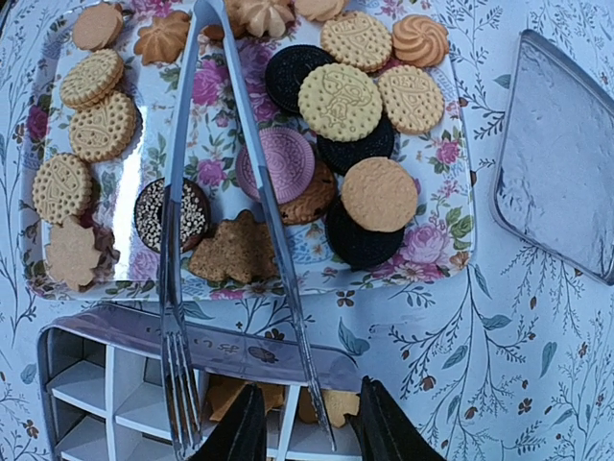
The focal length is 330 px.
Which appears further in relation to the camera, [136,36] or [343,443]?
[136,36]

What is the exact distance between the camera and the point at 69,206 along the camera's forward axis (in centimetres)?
16.4

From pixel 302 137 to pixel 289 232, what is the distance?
5.4cm

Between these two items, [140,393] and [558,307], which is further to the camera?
[558,307]

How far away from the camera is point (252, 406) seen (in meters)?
0.081

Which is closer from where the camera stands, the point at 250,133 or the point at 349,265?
the point at 250,133

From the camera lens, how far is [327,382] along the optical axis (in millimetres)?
139

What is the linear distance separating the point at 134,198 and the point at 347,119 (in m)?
0.134

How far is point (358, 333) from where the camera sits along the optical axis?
0.194 meters

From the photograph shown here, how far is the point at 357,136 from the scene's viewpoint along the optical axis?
171 millimetres

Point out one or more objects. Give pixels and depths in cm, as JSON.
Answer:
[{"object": "cookies", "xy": [338, 101], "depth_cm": 17.1}, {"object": "floral tray", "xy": [436, 154], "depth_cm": 19.9}]

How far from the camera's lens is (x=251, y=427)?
77 mm

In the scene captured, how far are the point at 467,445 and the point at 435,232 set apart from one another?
175 millimetres

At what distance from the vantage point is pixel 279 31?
0.185 meters

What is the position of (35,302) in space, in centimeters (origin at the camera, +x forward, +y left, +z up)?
(17.2, 19.3, -5.2)

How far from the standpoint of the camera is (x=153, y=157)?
0.595ft

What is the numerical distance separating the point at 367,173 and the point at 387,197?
17 mm

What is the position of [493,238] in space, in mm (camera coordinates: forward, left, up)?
(205, -130, -7)
